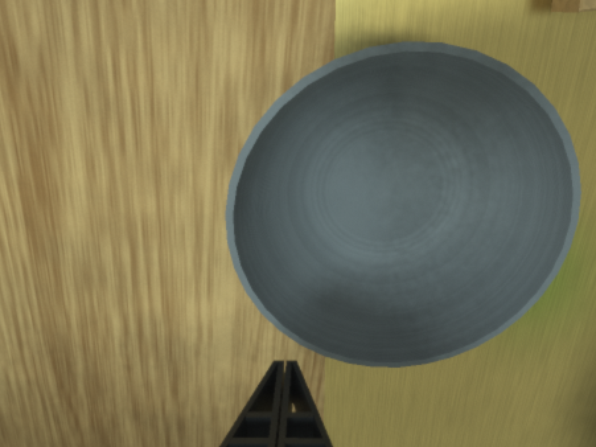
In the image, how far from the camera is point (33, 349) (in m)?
0.276

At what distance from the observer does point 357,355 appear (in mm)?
210

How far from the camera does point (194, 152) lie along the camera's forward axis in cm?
22.4

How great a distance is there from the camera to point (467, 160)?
21.3 centimetres

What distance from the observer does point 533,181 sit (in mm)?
192

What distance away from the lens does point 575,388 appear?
0.277 metres

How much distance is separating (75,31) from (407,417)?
0.276 metres

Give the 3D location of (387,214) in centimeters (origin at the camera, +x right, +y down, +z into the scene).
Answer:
(4.5, -0.4, 22.9)

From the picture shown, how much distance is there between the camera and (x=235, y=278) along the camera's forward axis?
25.2cm

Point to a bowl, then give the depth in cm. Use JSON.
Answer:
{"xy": [403, 204], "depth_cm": 22.6}

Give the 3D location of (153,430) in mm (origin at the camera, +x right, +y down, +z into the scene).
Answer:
(-92, 134, 300)

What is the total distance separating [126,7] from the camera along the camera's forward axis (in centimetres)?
19.9
